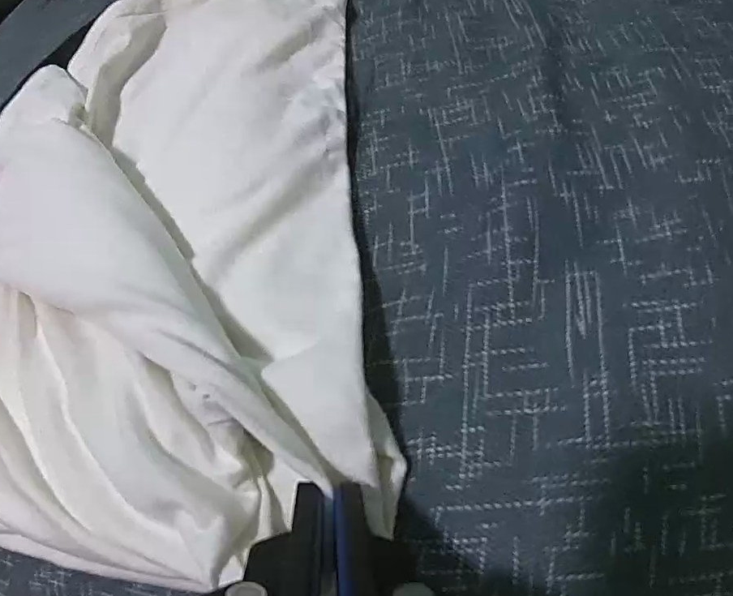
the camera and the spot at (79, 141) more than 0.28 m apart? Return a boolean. False
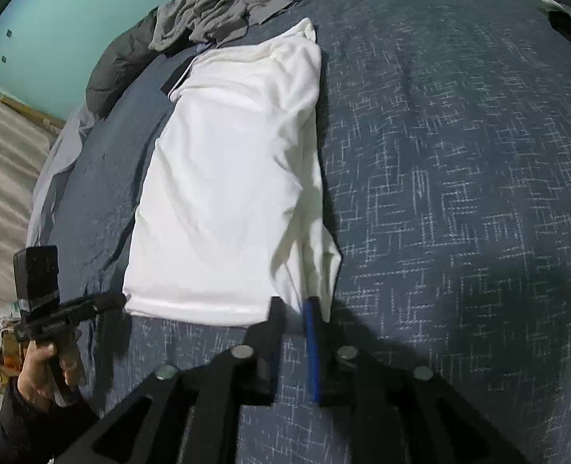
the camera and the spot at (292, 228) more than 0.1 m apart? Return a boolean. True
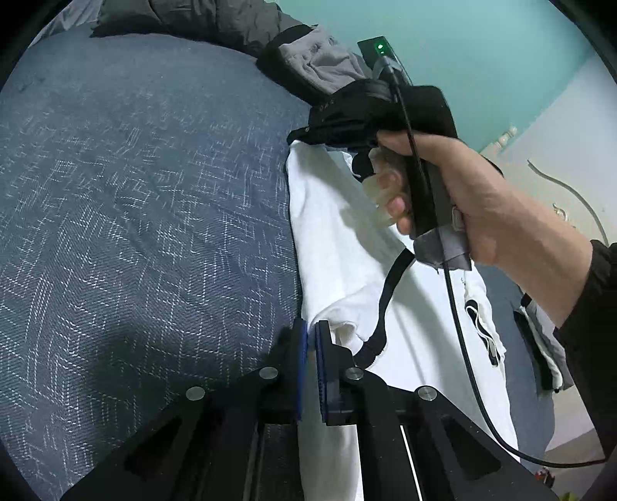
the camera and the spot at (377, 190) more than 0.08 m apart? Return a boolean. True
